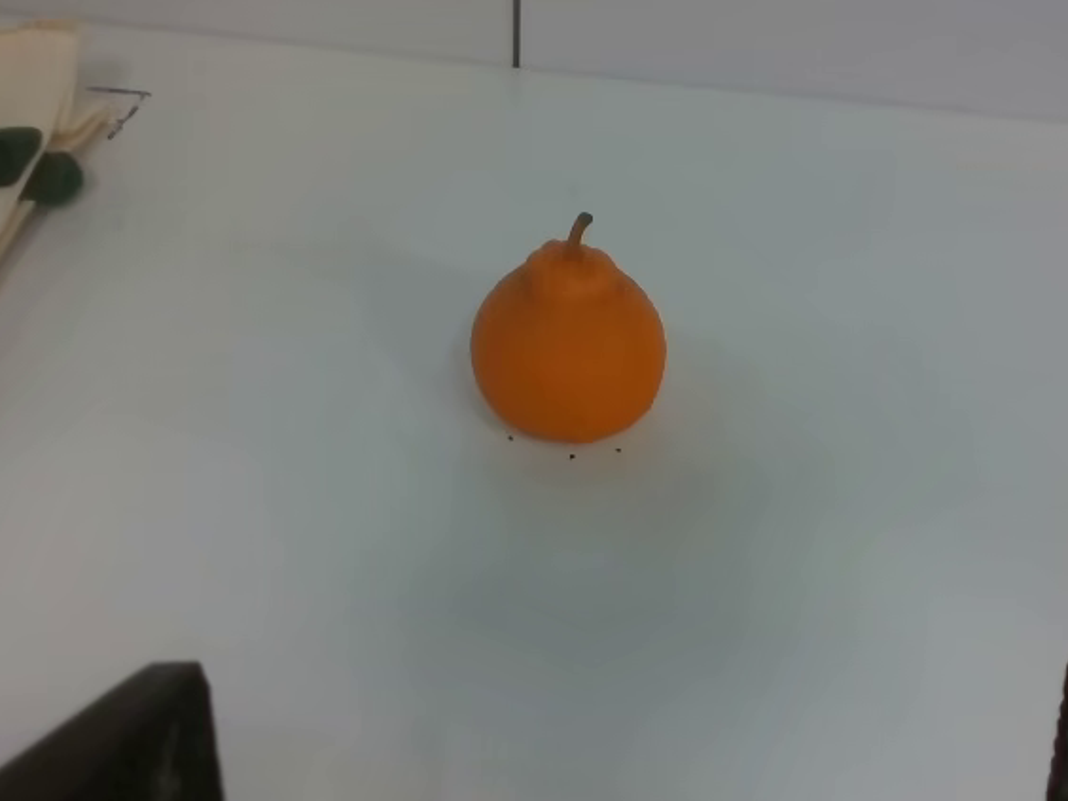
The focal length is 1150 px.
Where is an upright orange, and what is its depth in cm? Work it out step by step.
Position in the image: (567, 351)
Edge pixels: (511, 272), (625, 431)
Size in the image = √((625 - 511)² + (431 - 272)²) = 196 px
True size ≈ 8.1 cm
Depth = focal length · true size / size in the image = 1150 · 8.1 / 196 = 47.5 cm
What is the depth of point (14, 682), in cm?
40.9
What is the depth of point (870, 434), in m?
0.51
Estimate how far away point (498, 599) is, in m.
0.44
